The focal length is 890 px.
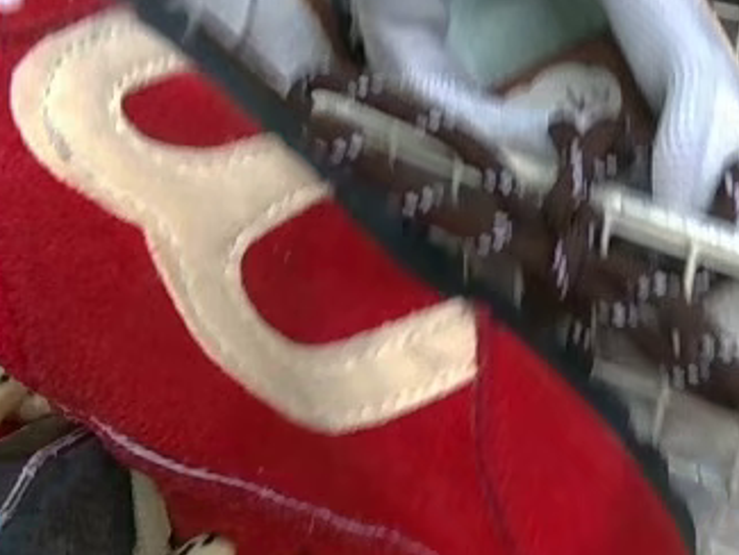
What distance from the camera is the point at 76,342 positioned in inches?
3.47

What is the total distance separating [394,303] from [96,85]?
1.69 inches

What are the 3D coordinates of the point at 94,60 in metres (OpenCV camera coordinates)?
(-0.031, -0.025, 0.104)

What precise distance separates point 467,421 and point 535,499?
0.045 ft

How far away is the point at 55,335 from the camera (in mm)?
87

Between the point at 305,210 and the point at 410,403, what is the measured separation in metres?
0.027

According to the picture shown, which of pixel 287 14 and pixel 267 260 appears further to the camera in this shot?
pixel 287 14

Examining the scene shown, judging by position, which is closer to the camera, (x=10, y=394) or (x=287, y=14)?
(x=10, y=394)

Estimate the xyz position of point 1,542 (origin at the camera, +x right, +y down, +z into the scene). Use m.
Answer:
(-0.029, 0.021, 0.069)

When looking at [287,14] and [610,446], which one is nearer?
[610,446]

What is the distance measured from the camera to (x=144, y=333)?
0.092 m

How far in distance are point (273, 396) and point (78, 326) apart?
0.023 metres

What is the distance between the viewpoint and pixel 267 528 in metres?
0.098

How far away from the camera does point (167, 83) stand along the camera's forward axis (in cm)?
10.8

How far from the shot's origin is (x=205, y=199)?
4.06 inches

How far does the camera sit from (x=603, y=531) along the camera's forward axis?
0.116 meters

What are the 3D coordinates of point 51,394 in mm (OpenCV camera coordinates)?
(-31, 11, 86)

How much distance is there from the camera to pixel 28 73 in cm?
9.9

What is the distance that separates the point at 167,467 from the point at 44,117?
3.9 cm

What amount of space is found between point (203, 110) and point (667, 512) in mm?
82

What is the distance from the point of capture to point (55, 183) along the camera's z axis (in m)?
0.093
